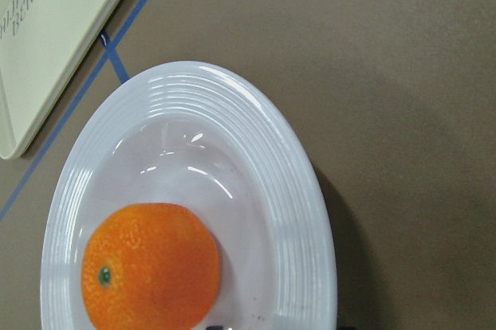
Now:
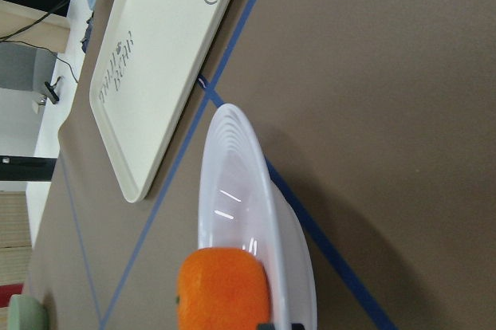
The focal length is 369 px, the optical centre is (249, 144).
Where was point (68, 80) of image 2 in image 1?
out of view
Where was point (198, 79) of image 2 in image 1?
[101, 35]
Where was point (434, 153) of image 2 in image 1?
[302, 138]
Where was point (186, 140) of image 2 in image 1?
[77, 98]
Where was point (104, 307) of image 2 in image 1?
out of view
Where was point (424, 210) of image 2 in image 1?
hidden
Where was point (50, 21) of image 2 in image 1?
out of view
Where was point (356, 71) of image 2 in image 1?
[251, 50]
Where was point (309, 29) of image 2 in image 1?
[215, 2]
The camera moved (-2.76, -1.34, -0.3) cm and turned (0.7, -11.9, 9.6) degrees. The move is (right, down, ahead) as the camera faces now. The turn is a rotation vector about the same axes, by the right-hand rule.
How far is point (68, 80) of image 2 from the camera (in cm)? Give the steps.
In image 1: out of view, so can't triangulate
Depth ≈ 119.0 cm
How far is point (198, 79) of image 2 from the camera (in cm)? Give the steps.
In image 1: (101, 35)
Lens distortion: small
Without the rotation = (101, 35) rotated by (-0.7, 11.9, -9.6) degrees = (170, 65)
Shift in x = 170 - 198 = -28 px
Pixels from centre = 170 - 249 = -79 px
Depth = (focal length × move right - pixels from centre × move ahead) / shift = (369 × (-2.76) - (-79) × (-0.3)) / (-28) = (-1018.44 - 23.7) / (-28) = -1042.14 / (-28) = 37.2 cm
